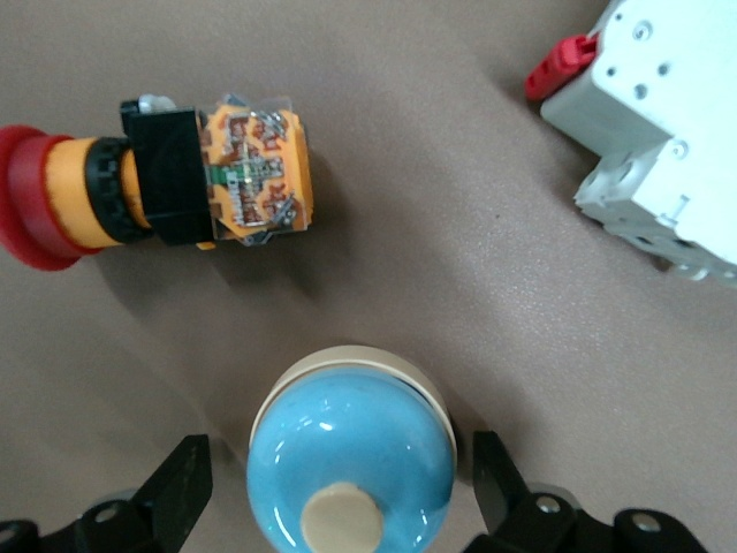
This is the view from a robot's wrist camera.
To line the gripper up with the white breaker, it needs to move 0.071 metres right.
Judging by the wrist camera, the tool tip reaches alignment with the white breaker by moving up.
